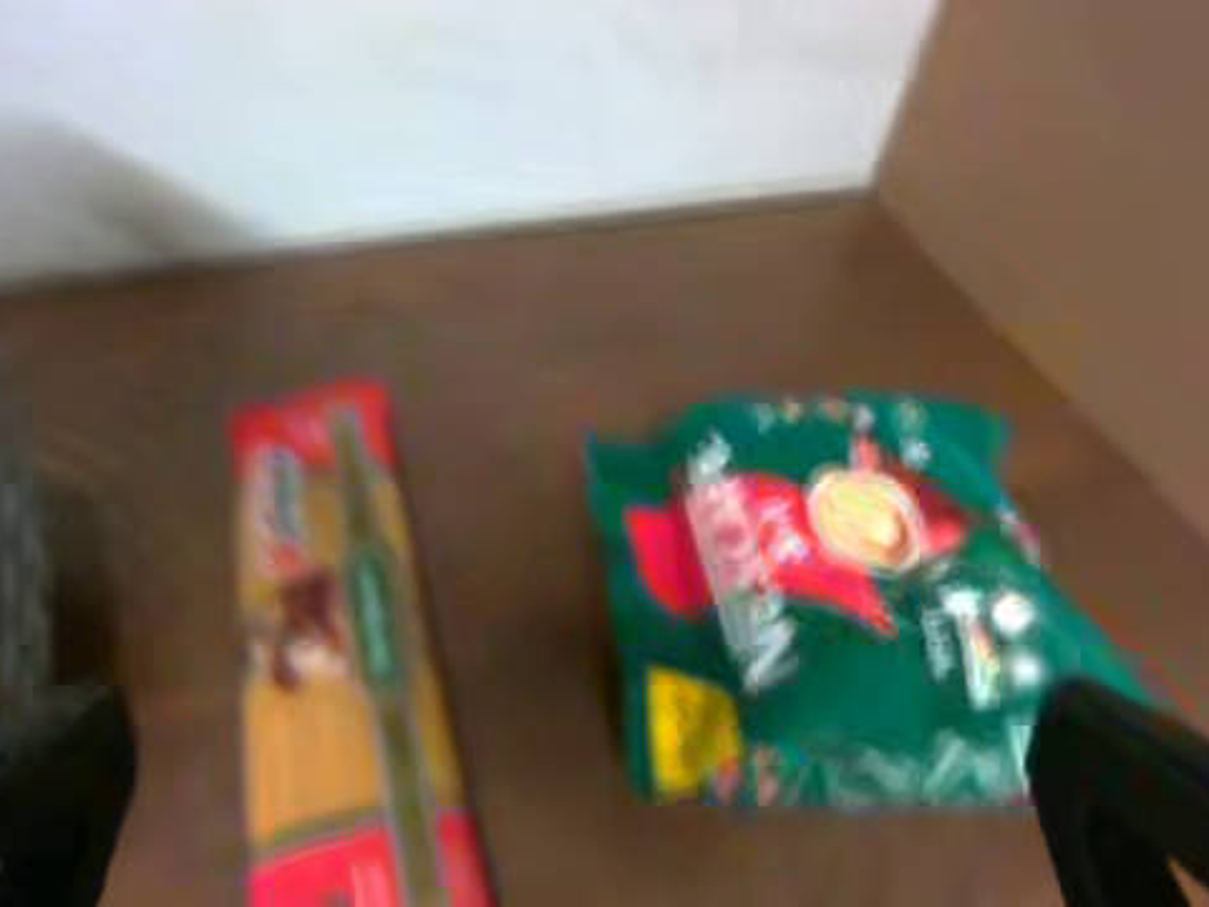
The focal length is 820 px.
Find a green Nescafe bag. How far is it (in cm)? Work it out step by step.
Pixel: (824, 593)
Edge pixels: (611, 619), (1061, 591)
Span in the image = sqrt((1061 - 611)^2 + (619 - 591)^2) = 451 px
Physical span ≈ 20.7 cm
Depth = focal length * physical span / span in the image = 820 * 20.7 / 451 = 37.6 cm
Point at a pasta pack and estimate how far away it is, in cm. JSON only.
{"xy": [333, 658], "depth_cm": 36.1}
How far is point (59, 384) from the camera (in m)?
0.49
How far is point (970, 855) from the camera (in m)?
0.36
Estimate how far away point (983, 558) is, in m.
0.37
